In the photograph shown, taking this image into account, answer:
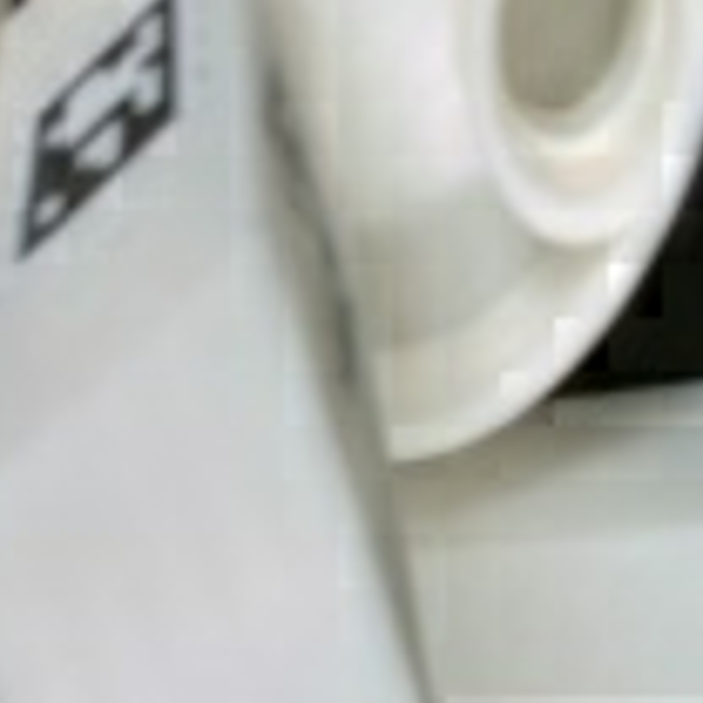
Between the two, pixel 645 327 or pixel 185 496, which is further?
pixel 645 327

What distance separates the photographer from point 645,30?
17.2 centimetres

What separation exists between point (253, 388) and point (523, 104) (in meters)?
0.098

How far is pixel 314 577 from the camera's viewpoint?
0.098 meters

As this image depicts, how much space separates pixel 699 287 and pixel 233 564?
0.120m

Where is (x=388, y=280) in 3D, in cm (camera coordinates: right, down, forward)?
(0.6, -0.7, 18.2)

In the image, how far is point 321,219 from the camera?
13.0cm

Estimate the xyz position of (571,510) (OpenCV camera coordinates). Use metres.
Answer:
(0.035, 0.014, 0.175)

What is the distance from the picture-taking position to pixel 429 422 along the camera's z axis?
0.177 metres

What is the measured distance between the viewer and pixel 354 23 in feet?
0.575

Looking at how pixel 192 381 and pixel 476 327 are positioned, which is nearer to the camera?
pixel 192 381

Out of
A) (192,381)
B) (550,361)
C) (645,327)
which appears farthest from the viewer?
(645,327)

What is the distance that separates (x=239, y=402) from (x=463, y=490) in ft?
0.301

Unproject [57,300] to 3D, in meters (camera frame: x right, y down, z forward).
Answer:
(-0.029, -0.003, 0.103)

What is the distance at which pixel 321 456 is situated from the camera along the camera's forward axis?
0.315 ft

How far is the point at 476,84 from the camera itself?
0.164 m

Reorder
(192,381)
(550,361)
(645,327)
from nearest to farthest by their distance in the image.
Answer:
(192,381), (550,361), (645,327)

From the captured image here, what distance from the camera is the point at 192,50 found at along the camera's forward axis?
0.114m

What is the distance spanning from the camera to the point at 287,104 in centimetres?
12.6

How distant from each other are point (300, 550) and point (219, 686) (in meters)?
0.011

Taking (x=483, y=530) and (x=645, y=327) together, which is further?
(x=645, y=327)
